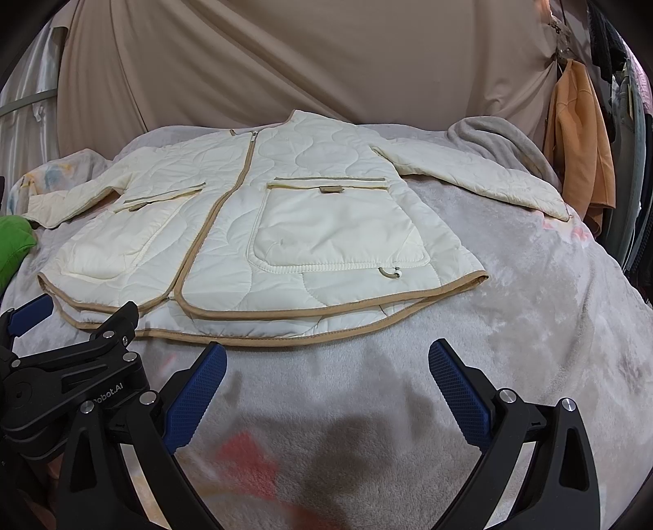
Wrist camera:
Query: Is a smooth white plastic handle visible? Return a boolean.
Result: false
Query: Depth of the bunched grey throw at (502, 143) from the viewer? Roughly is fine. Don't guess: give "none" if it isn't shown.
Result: 47cm
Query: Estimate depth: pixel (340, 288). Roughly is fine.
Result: 16cm
